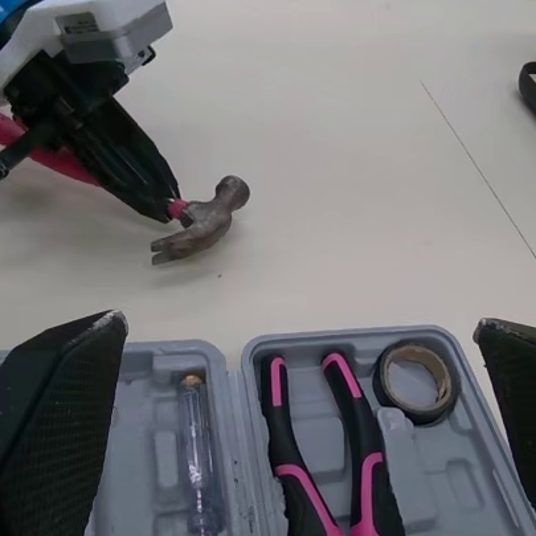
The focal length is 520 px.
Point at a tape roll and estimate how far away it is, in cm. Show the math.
Pixel: (401, 351)
Edge pixels: (377, 360), (453, 404)
Span in pixels = sqrt((453 - 377)^2 + (404 - 360)^2) = 88 px
Physical span: about 4.3 cm
Distance from the camera = focal length * physical span / span in pixels = 520 * 4.3 / 88 = 25.4 cm
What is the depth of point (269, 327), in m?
0.285
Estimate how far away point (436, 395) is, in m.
0.265
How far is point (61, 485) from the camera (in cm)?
7.1
